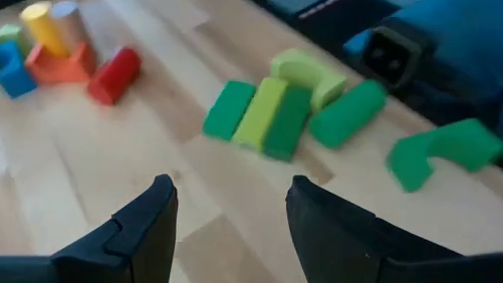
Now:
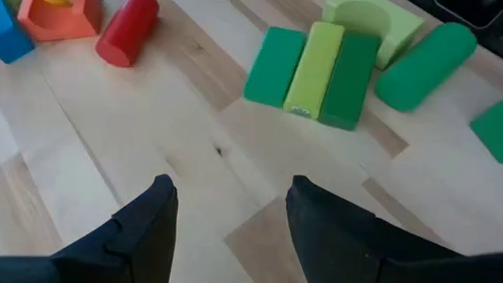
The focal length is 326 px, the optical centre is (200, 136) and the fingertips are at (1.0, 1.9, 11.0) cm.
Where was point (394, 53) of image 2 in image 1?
[322, 102]
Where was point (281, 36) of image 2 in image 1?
[236, 87]
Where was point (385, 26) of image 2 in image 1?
[316, 82]
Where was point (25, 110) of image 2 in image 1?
[20, 136]
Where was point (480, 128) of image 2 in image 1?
[391, 163]
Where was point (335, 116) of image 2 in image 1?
[275, 150]
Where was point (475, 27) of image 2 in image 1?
[391, 85]
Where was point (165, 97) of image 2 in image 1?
[138, 131]
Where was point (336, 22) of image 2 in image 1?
[281, 78]
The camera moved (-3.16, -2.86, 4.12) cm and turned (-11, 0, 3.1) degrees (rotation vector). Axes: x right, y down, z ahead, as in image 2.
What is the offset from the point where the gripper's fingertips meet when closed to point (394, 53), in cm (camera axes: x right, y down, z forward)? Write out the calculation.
Match in image 1: (322, 102)
Lens distortion: small
With the camera's turn undone = (322, 102) rotated by (11, 0, -3.1) degrees = (323, 30)
Disparity in x = 323 − 394 = -71 px
Pixels from centre = 323 − 200 = 123 px
Depth = (focal length × move right − pixels from centre × move ahead) / disparity = (326 × (-3.16) − 123 × 4.12) / (-71) = (-1030.16 − 506.76) / (-71) = -1536.92 / (-71) = 21.6 cm
Right of the camera = (x − centre x) × depth / focal length = (394 − 200) × 21.6 / 326 = 12.9 cm
Down from the camera = (y − centre y) × depth / focal length = (53 − 136) × 21.6 / 326 = -5.5 cm
From the fingertips = (right, down, depth) − fingertips = (12.9, -5.5, 21.6) − (1.0, 1.9, 11.0) = (11.9, -7.4, 10.6) cm
Is that point where the fingertips would close? no
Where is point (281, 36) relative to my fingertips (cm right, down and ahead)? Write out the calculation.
Match in image 1: (236, 87)
Lens distortion: small
With the camera's turn undone = (236, 87) rotated by (11, 0, -3.1) degrees = (233, 18)
Disparity in x = 233 − 281 = -48 px
Pixels from centre = 233 − 200 = 33 px
Depth = (focal length × move right − pixels from centre × move ahead) / disparity = (326 × (-3.16) − 33 × 4.12) / (-48) = (-1030.16 − 135.96) / (-48) = -1166.12 / (-48) = 24.3 cm
Right of the camera = (x − centre x) × depth / focal length = (281 − 200) × 24.3 / 326 = 6.0 cm
Down from the camera = (y − centre y) × depth / focal length = (36 − 136) × 24.3 / 326 = -7.5 cm
From the fingertips = (right, down, depth) − fingertips = (6.0, -7.5, 24.3) − (1.0, 1.9, 11.0) = (5.0, -9.4, 13.3) cm
Is that point where the fingertips would close? no
